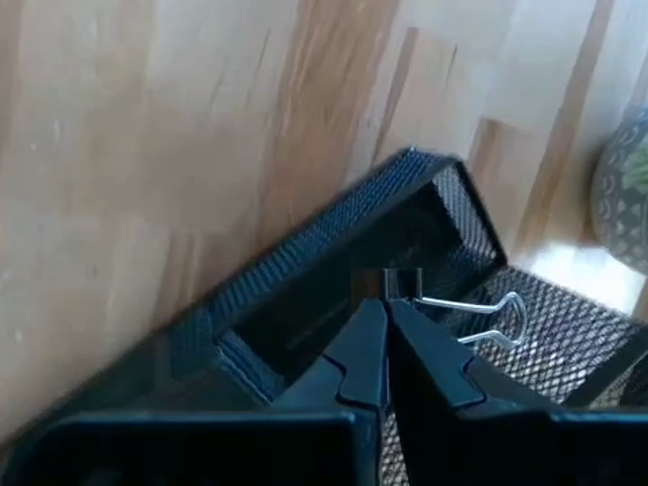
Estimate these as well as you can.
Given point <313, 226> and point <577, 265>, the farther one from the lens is point <577, 265>.
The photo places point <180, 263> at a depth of 16.8 cm.
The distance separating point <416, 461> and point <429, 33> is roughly 16.0 cm.
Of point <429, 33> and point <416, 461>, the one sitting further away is point <429, 33>.
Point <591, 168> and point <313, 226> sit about 16.0 cm from each other.
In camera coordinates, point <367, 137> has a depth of 17.9 cm.
